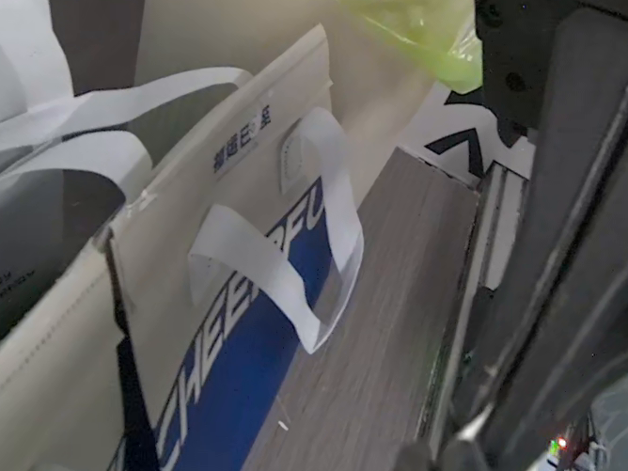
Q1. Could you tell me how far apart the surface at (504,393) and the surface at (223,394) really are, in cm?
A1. 26 cm

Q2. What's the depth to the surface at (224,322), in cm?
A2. 33 cm

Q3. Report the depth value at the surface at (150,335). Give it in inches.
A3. 10 in

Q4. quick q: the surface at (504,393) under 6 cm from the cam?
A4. No

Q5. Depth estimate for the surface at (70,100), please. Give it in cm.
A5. 34 cm

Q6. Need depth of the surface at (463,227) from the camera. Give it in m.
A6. 0.70 m

